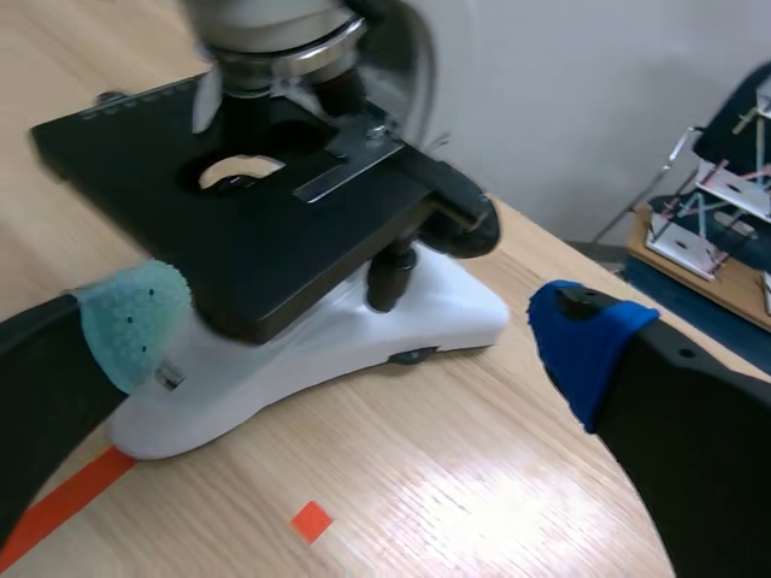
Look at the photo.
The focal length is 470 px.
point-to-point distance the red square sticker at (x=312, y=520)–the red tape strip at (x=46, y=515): 0.152 m
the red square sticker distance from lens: 0.297 m
